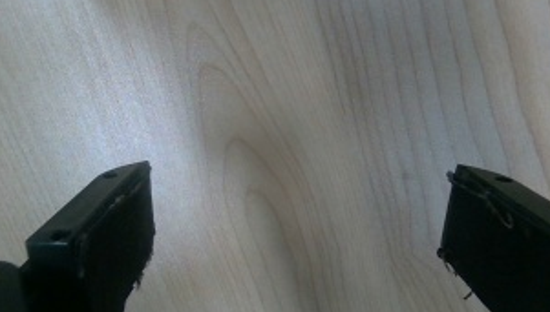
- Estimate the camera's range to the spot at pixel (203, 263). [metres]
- Looks like 0.159m.
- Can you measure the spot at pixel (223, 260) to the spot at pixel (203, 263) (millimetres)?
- ~8mm
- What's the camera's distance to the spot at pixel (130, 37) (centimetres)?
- That's 14.6cm.
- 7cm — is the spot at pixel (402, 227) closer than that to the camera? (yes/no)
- no
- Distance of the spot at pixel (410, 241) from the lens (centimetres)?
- About 16.6cm from the camera.
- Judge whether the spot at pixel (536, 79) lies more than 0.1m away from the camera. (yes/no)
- yes
